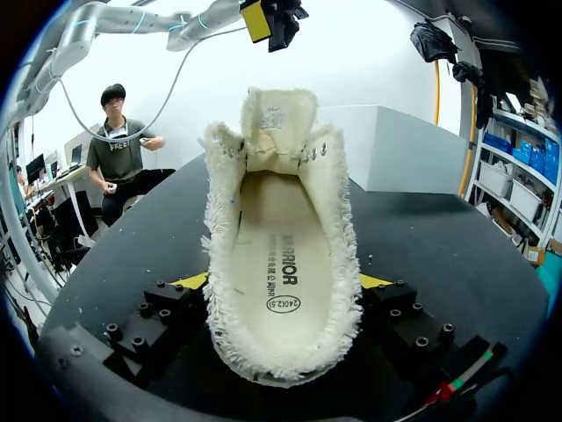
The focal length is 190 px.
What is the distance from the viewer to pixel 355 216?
0.210 meters

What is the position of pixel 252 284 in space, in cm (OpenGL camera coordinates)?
(-1.8, -4.4, -10.2)

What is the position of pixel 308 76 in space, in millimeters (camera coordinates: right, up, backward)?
(204, 1034, -1158)

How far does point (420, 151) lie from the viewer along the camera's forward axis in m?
0.252

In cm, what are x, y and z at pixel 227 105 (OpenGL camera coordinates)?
(-43.7, 82.5, -127.1)

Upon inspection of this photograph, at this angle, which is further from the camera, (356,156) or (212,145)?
(356,156)

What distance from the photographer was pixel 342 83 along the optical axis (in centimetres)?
117.5

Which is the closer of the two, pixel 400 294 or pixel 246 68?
pixel 400 294

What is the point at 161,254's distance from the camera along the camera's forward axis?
0.141m

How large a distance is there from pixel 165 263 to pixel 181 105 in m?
1.644

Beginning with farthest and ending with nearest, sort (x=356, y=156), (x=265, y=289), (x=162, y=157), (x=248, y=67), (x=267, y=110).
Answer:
1. (x=162, y=157)
2. (x=248, y=67)
3. (x=356, y=156)
4. (x=267, y=110)
5. (x=265, y=289)

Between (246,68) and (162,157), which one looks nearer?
(246,68)

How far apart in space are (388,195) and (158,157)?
186.9 centimetres

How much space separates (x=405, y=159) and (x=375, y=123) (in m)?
0.088

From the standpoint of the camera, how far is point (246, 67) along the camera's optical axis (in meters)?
1.116

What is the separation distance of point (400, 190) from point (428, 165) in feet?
0.281

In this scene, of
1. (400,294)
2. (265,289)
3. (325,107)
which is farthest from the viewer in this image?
(325,107)

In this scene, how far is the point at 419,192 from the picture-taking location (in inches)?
11.50

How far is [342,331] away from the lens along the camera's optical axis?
0.212ft

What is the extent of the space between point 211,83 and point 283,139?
1500mm

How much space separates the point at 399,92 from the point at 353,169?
5.088 feet

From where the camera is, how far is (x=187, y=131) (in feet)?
4.450

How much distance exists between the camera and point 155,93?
1136 millimetres
